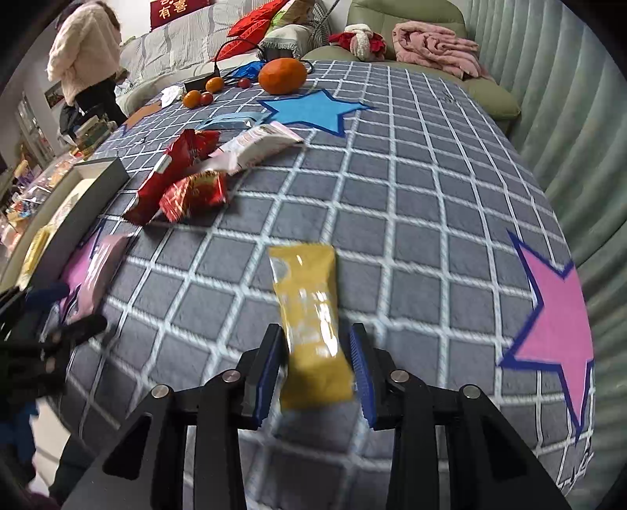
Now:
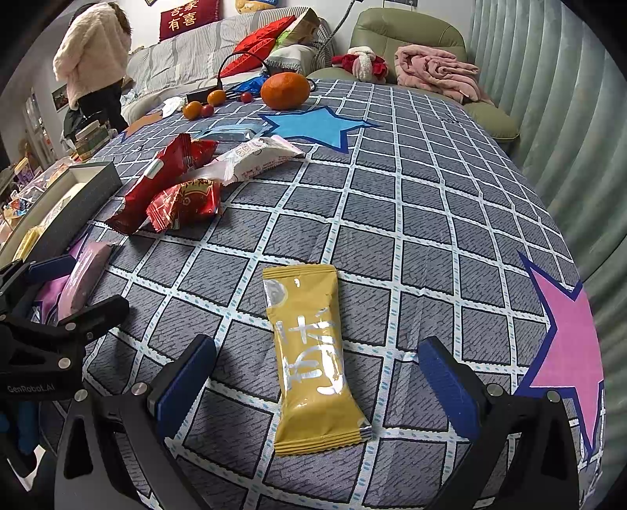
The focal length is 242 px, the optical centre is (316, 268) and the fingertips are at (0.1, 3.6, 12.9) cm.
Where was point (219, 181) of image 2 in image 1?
[224, 172]
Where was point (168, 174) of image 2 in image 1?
[176, 168]
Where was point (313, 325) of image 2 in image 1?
[313, 297]
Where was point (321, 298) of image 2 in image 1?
[320, 274]
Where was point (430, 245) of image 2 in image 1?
[420, 225]
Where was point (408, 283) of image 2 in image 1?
[399, 260]
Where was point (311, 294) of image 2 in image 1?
[311, 271]
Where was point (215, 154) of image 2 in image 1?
[218, 143]
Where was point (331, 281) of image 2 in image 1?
[328, 258]
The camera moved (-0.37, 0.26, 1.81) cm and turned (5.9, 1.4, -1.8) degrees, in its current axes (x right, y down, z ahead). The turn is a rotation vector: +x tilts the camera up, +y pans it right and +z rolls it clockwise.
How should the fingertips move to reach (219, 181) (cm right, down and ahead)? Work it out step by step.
Same point in image 1: (224, 172)
Lens distortion: too large to triangulate
Estimated depth ~ 16.8 cm
Right of the camera ~ -7.5 cm
Down from the camera ~ -6.7 cm
From the fingertips = (right, down, depth) - fingertips = (-7.5, -6.7, 16.8) - (0.1, 3.6, 12.9) = (-7.6, -10.3, 3.9) cm
Between the fingers? no
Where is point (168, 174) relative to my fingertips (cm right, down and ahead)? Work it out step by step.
Same point in image 1: (176, 168)
Lens distortion: too large to triangulate
Estimated depth ~ 15.2 cm
Right of the camera ~ -11.5 cm
Down from the camera ~ -7.2 cm
From the fingertips = (right, down, depth) - fingertips = (-11.5, -7.2, 15.2) - (0.1, 3.6, 12.9) = (-11.6, -10.8, 2.3) cm
Between the fingers? no
